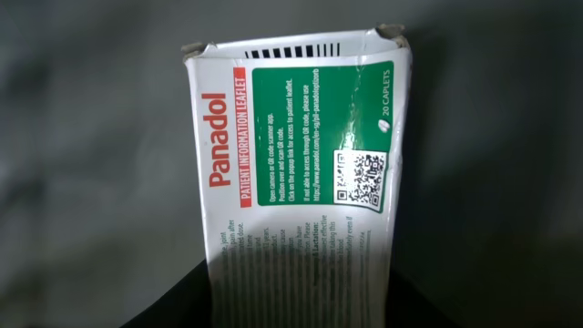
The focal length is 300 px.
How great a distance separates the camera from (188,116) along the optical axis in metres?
0.109

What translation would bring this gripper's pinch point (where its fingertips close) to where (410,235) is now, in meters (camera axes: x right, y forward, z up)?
(0.043, 0.010, 0.008)

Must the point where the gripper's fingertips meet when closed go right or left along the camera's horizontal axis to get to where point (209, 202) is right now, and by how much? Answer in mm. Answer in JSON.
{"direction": "left", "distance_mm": 19}

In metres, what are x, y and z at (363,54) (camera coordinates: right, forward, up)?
(0.015, 0.065, 0.024)

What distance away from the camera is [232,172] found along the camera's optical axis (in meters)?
0.070

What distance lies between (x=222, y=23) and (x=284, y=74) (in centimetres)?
5.4

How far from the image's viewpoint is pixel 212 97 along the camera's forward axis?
0.224 feet

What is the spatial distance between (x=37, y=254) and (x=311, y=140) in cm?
12.8

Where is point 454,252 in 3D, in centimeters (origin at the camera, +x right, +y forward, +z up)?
(5.8, 10.6, -3.2)

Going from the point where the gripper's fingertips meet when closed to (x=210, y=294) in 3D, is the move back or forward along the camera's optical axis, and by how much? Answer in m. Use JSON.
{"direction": "back", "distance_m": 0.020}

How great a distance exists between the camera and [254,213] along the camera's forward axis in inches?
2.81

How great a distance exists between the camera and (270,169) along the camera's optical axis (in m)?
0.069

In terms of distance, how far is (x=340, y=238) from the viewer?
7.1 centimetres

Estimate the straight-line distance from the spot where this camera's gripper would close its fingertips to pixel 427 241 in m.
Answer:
0.050

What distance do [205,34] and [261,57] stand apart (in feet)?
0.168

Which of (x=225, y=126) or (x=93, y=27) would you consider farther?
(x=93, y=27)

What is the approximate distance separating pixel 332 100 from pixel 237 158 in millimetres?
26

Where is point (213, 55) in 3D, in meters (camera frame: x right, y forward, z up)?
(-0.018, 0.067, 0.025)

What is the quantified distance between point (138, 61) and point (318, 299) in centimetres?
10.3

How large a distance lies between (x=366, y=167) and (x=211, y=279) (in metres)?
0.045

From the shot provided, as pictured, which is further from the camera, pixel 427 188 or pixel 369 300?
pixel 427 188

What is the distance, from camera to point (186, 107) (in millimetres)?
109

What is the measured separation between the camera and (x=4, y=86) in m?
0.114

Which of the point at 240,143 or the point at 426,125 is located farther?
the point at 426,125

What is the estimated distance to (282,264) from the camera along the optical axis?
7.1 centimetres
